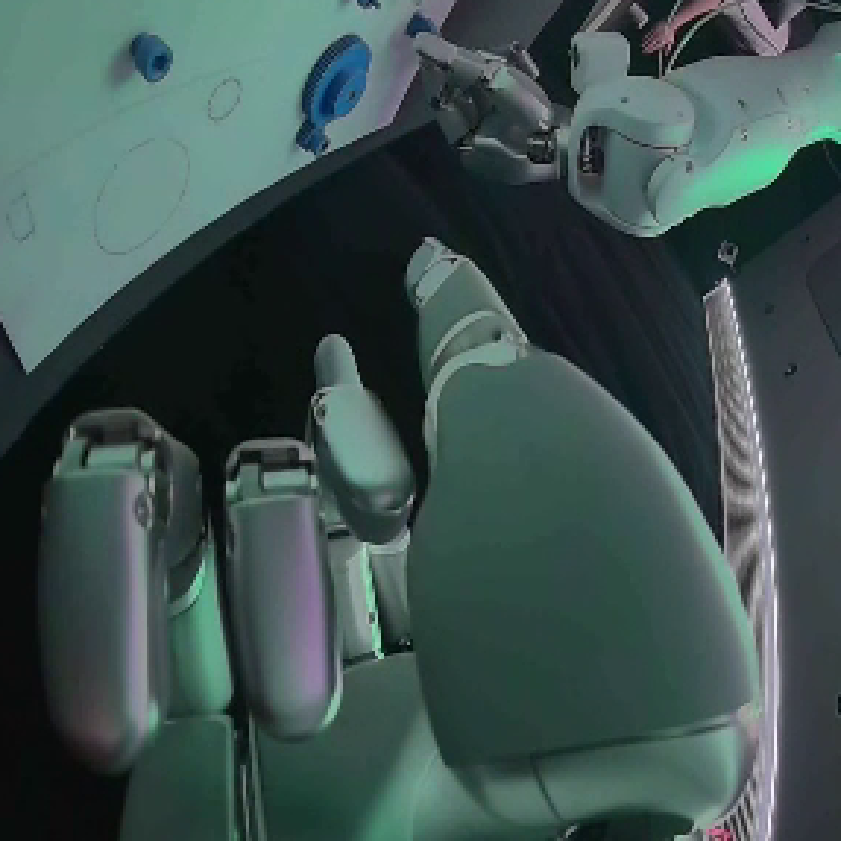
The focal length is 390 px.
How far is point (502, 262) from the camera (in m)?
0.92
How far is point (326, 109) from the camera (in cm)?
24.5
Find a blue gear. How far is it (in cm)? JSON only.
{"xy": [335, 83], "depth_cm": 23.2}
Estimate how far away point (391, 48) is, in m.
0.28
